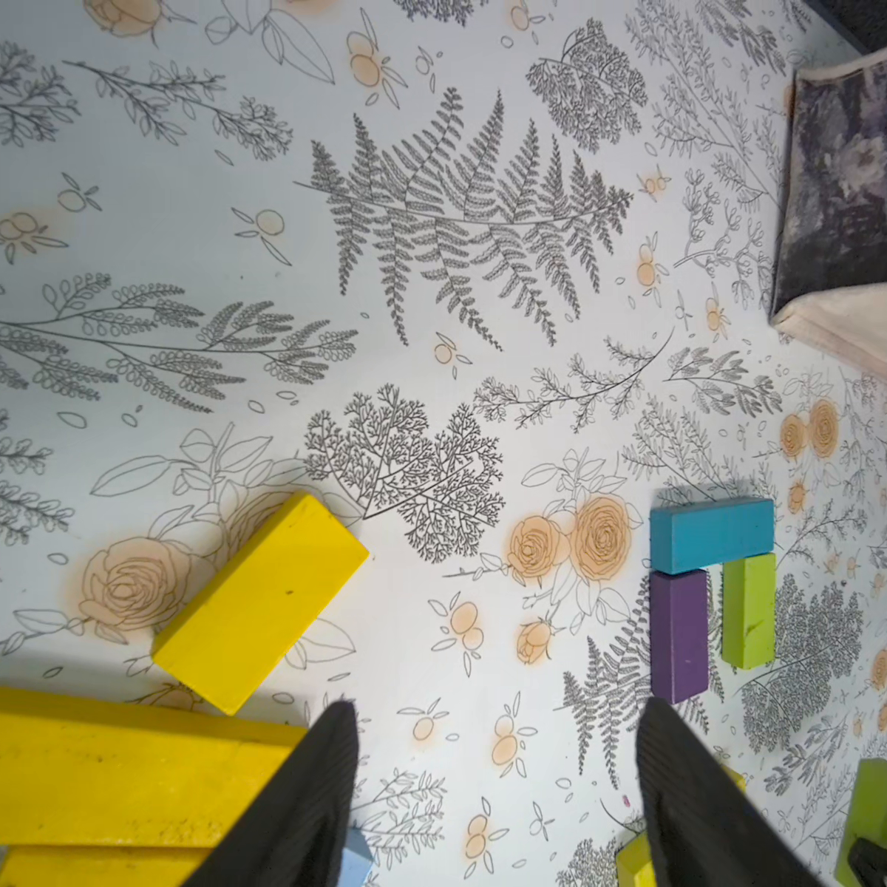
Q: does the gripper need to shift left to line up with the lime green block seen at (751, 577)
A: Nope
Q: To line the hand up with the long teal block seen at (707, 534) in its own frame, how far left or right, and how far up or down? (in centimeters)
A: Right by 11.6 cm and down by 7.3 cm
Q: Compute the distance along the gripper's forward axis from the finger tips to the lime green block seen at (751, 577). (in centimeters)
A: 15.9 cm
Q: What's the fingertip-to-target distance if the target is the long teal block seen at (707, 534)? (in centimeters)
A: 20.5 cm
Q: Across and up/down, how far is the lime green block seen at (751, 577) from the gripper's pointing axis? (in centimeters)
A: Right by 15.0 cm and down by 10.6 cm
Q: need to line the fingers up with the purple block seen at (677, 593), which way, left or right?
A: Right
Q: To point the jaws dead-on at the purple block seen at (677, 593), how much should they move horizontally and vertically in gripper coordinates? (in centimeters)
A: Right by 9.6 cm and down by 9.1 cm
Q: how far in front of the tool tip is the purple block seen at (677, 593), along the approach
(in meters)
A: 0.131 m
